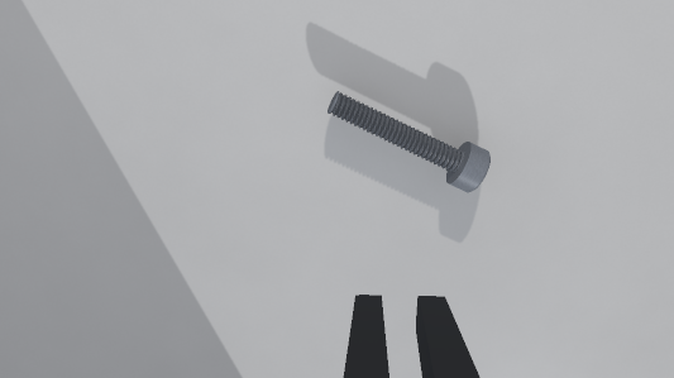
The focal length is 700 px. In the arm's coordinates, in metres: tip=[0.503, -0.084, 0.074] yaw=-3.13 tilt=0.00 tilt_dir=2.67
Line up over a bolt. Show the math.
Bolt: at (457, 161)
Where the gripper would land: (381, 174)
Offset right in the picture: about 0.023 m
Offset up in the picture: about 0.011 m
Picture right, in the arm's axes = (cos(yaw), sin(yaw)) = (cos(-3.13), sin(-3.13)) = (-1.000, -0.012)
Picture up, in the arm's axes = (-sin(yaw), cos(yaw)) = (0.012, -1.000)
Move = offset right * picture right + offset up * picture up = 0.023 * (-1.000, -0.012) + 0.011 * (0.012, -1.000) = (-0.023, -0.011) m
New position = tip + move = (0.503, -0.084) + (-0.023, -0.011) = (0.480, -0.095) m
Length of the move = sqrt((-0.023)^2 + (-0.011)^2) = 0.025 m
Already lined up (within 0.02 m)? 0.025 >= 0.02, so no
